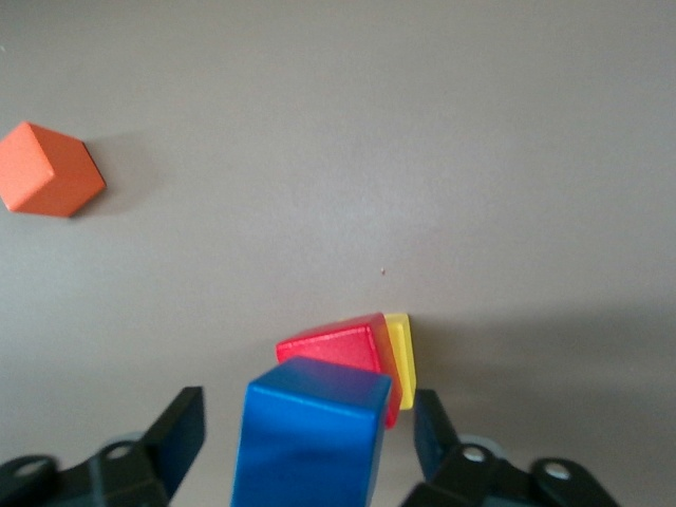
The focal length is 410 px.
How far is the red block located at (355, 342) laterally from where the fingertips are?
Right by 1.8 cm.
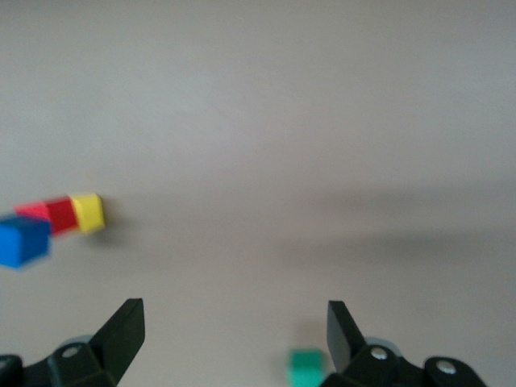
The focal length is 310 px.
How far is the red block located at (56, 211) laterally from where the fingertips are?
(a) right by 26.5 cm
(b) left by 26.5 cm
b
